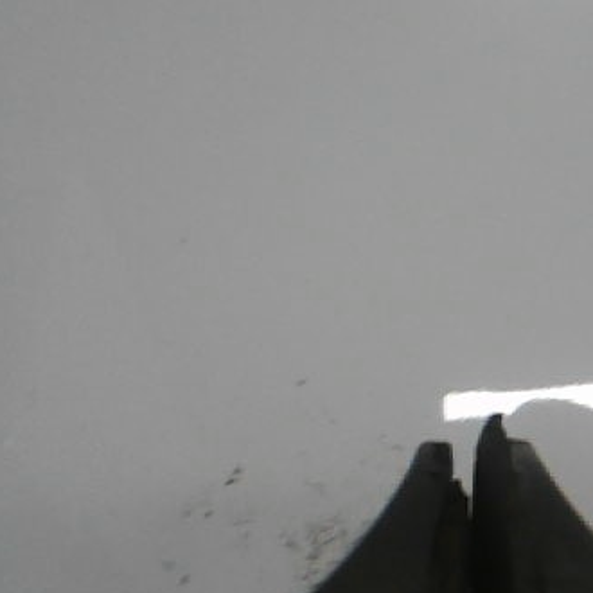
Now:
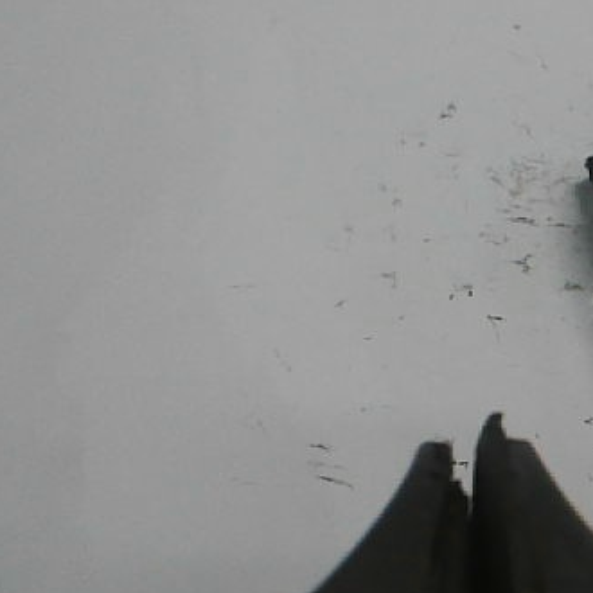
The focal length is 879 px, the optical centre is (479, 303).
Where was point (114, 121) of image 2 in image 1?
out of view
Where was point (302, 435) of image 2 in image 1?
out of view
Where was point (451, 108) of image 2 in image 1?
[233, 477]
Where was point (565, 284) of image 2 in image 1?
out of view
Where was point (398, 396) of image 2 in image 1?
out of view
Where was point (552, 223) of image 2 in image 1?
hidden
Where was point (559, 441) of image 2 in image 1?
out of view
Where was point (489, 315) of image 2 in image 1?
out of view
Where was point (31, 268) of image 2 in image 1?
out of view
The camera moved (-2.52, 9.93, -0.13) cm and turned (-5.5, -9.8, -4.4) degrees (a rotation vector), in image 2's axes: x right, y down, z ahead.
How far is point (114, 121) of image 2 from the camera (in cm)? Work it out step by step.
Match in image 1: out of view, so can't triangulate
Estimated depth: about 33.9 cm
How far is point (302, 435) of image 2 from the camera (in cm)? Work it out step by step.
Match in image 1: out of view, so can't triangulate
Estimated depth: about 32.5 cm
